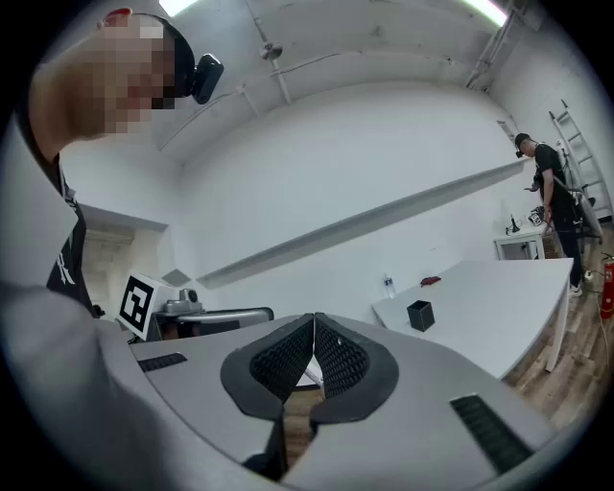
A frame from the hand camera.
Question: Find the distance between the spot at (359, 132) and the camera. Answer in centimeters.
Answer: 109.2 cm

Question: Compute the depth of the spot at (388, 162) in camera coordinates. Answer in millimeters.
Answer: 1023 mm

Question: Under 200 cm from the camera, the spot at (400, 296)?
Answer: Yes

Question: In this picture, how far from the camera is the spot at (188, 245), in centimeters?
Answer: 133.4 cm

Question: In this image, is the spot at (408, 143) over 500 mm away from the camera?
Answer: Yes

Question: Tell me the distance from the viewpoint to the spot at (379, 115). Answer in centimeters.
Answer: 107.8 cm

